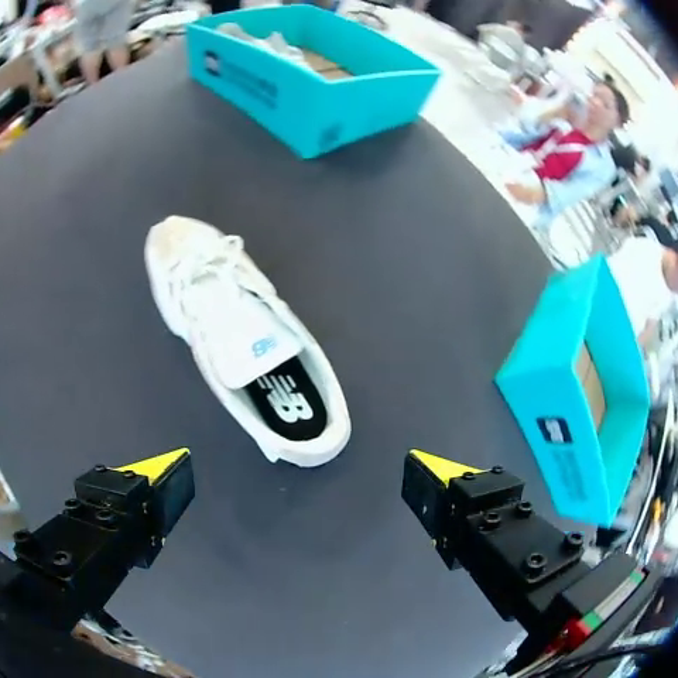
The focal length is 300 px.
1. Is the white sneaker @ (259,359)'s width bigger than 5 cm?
yes
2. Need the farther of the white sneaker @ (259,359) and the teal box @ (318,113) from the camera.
the teal box
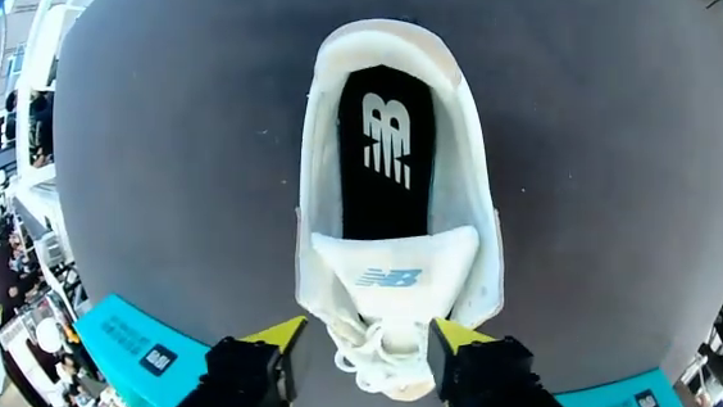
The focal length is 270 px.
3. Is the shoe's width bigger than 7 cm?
yes
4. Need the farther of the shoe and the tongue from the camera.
the shoe
